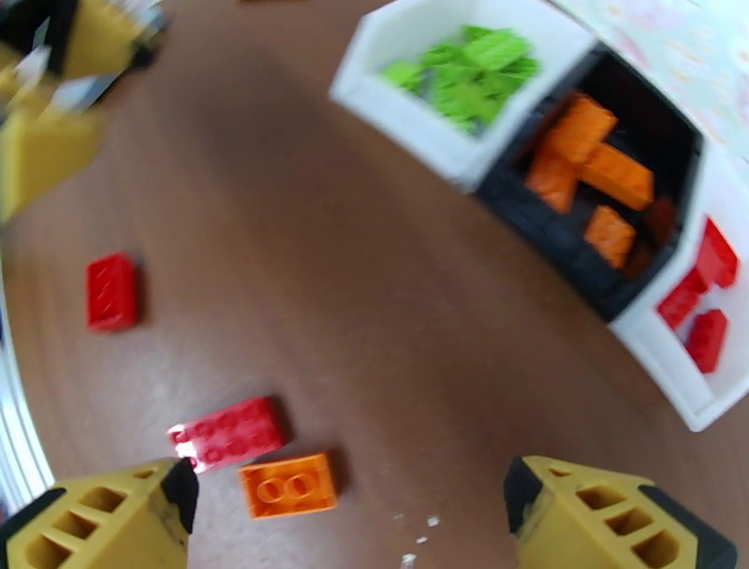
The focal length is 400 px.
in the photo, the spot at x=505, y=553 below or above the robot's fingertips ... below
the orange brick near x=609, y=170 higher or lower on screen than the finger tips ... higher
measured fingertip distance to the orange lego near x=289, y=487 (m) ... 0.123
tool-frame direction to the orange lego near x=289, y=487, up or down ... down
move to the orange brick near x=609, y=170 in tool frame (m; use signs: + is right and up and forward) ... 0.182, 0.055, 0.189
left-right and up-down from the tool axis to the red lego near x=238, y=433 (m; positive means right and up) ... -0.070, -0.078
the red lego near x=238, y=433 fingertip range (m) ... 0.134
